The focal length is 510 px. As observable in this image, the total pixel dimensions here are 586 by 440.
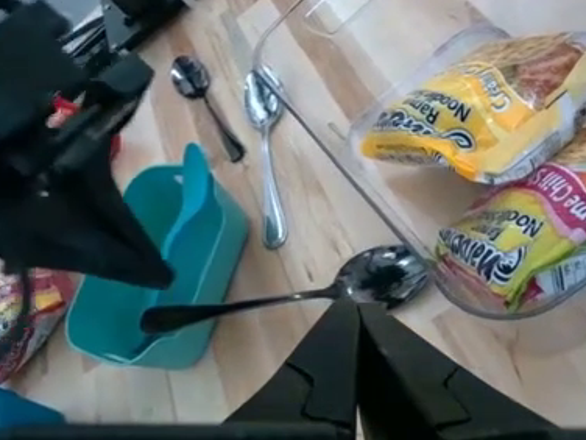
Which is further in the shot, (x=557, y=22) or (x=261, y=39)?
(x=261, y=39)

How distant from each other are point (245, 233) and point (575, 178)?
250 mm

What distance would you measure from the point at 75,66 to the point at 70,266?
0.312ft

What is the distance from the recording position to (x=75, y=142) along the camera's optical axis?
25.5cm

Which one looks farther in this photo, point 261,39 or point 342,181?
point 261,39

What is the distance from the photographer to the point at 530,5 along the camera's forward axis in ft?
1.207

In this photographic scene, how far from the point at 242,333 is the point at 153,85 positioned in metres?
0.357

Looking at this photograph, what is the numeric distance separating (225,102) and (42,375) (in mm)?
313

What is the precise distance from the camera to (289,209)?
0.403 m

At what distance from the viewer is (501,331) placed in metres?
0.278

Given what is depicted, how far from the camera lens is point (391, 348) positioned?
0.257 ft

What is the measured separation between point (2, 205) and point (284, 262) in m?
0.202

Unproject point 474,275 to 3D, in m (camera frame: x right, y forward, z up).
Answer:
(0.081, 0.223, -0.025)

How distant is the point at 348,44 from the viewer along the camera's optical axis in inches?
17.91

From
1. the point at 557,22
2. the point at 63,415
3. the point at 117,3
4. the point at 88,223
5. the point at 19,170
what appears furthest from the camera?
the point at 117,3

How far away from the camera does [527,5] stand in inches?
14.56

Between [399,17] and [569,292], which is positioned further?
[399,17]

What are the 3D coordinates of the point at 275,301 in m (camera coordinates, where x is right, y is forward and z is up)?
(-0.013, 0.369, -0.060)

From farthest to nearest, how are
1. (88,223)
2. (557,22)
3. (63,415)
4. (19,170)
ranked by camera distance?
1. (63,415)
2. (557,22)
3. (88,223)
4. (19,170)

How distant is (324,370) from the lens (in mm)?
71

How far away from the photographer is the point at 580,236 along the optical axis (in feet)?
0.591

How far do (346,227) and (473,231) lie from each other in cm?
12.9

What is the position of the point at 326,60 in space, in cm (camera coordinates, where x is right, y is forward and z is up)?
(3.1, 46.0, 14.4)
